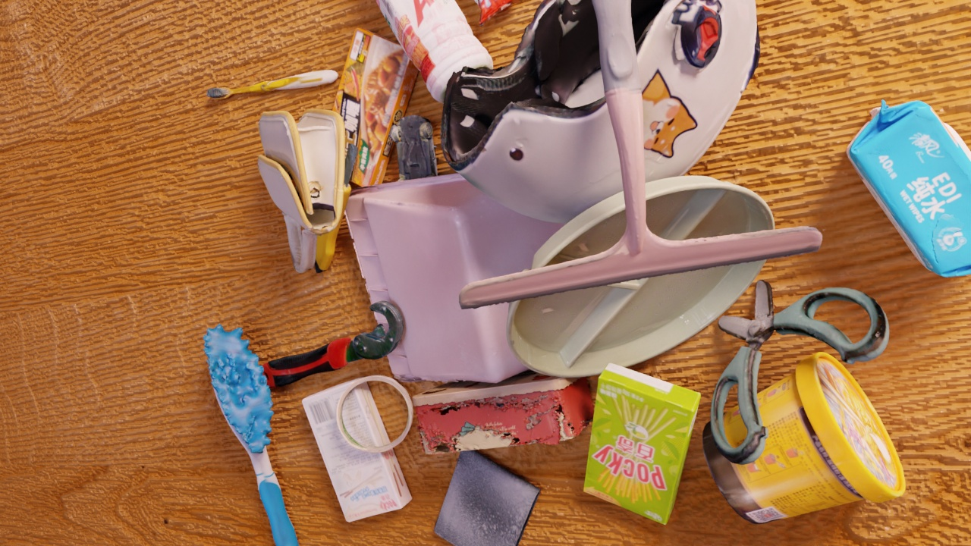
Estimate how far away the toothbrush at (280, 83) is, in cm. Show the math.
Edges: (207, 94), (338, 75)
Physical size across the view ≈ 15.3 cm
Size in the image = sqrt((338 - 207)^2 + (94 - 75)^2) = 132 px
Focal length ≈ 700 px
Distance from the camera = focal length * physical size / size in the image = 700 * 15.3 / 132 = 81.1 cm
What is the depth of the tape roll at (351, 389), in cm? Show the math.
Edges: (374, 374), (374, 453)
Physical size across the view ≈ 8.8 cm
Size in the image = 453 - 374 = 79 px
Distance from the camera = focal length * physical size / size in the image = 700 * 8.8 / 79 = 78.0 cm
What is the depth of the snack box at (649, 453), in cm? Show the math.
Edges: (652, 377), (619, 506)
Physical size across the view ≈ 12.3 cm
Size in the image = sqrt((652 - 619)^2 + (506 - 377)^2) = 133 px
Distance from the camera = focal length * physical size / size in the image = 700 * 12.3 / 133 = 64.7 cm
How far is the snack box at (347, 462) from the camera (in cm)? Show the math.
Edges: (342, 383), (390, 511)
Physical size across the view ≈ 16.1 cm
Size in the image = sqrt((390 - 342)^2 + (511 - 383)^2) = 137 px
Distance from the camera = focal length * physical size / size in the image = 700 * 16.1 / 137 = 82.3 cm
